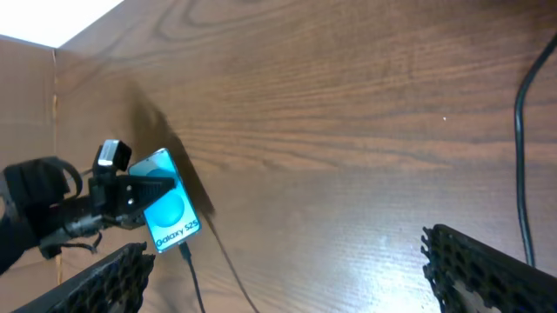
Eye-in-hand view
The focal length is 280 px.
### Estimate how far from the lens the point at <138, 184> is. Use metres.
0.408

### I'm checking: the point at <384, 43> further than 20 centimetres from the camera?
yes

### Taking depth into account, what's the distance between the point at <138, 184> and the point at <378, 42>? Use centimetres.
36.2

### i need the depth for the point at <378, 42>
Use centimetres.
27.8

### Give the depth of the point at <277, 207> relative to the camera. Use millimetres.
353

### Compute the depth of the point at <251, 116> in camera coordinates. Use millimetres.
375

